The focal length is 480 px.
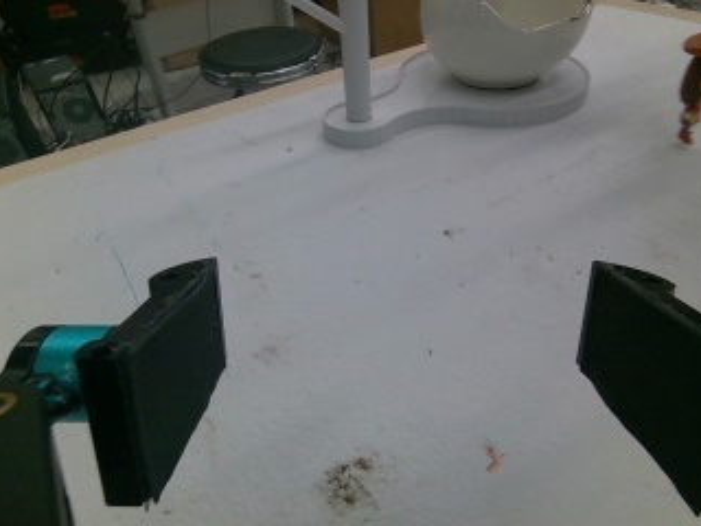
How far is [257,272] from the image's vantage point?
0.276 metres

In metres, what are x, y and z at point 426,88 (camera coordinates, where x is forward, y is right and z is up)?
(0.422, 0.067, 0.155)

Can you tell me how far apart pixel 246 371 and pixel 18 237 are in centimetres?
20.9

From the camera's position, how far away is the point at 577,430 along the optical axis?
18.8cm

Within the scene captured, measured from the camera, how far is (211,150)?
1.317ft

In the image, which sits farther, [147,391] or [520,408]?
[520,408]

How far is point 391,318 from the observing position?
0.792ft

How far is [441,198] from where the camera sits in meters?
0.326

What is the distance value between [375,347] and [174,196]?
205 mm

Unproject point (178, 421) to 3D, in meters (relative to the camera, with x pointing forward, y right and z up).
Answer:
(0.082, -0.030, -0.027)

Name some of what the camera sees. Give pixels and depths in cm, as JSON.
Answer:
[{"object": "bowl", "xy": [502, 38], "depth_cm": 35.7}, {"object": "post", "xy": [355, 55], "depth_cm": 35.2}]

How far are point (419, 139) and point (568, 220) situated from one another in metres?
0.149

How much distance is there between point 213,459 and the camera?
0.617ft

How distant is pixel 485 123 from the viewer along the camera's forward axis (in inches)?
15.75

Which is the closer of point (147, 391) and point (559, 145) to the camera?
point (147, 391)

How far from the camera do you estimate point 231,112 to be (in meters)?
0.460

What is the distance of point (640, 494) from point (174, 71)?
253.8cm

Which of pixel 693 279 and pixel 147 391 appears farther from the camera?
pixel 693 279
